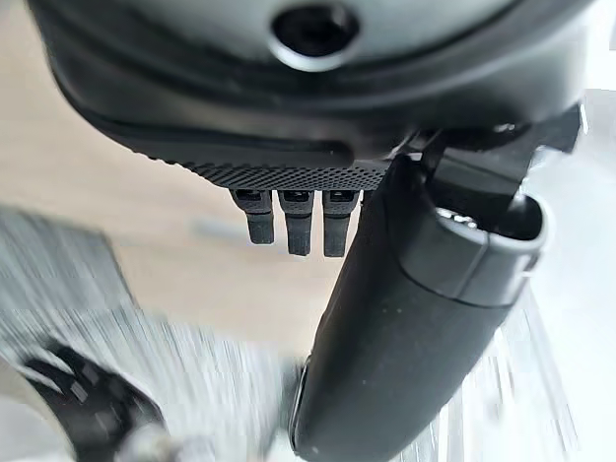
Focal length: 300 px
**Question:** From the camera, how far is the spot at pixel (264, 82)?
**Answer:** 4.9 centimetres

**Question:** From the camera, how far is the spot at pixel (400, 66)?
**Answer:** 4.5 centimetres

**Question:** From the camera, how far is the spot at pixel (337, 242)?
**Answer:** 18.5 centimetres

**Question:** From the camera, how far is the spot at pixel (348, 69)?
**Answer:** 4.7 centimetres

